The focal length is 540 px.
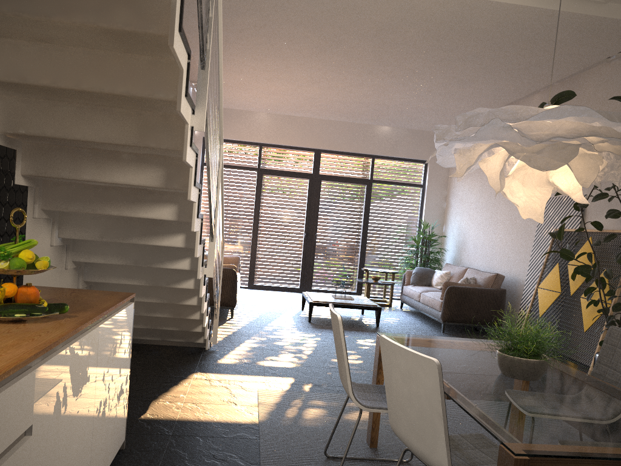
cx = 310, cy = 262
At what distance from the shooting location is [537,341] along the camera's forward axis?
248cm

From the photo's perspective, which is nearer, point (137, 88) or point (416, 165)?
point (137, 88)

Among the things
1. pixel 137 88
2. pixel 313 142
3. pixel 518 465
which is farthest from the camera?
pixel 313 142

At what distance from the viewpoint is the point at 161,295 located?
433 cm

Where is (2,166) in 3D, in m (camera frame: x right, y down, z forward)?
(-1.47, -0.46, 2.57)

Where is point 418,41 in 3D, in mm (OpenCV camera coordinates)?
(1155, -2370, 5761)

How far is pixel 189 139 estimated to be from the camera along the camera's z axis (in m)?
2.55

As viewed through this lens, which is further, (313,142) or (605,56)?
(313,142)

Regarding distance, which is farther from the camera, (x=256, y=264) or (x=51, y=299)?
(x=256, y=264)

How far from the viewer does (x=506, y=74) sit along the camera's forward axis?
261 inches

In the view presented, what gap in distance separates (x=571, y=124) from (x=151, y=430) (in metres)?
2.84

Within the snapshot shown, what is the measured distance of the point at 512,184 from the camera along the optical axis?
2387 millimetres

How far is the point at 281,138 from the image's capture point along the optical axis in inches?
415

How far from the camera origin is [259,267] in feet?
35.6

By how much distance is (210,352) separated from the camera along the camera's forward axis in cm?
540

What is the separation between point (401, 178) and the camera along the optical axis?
11.1 metres

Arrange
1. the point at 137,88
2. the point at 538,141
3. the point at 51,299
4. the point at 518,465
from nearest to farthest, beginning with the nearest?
the point at 518,465
the point at 538,141
the point at 137,88
the point at 51,299

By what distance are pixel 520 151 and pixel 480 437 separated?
127cm

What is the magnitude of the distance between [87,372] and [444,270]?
808 cm

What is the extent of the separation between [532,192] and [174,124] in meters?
1.67

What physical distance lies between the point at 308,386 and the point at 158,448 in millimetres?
1698

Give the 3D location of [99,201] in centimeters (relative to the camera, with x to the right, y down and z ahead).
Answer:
(-121, -35, 309)

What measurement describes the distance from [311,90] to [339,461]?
250 inches
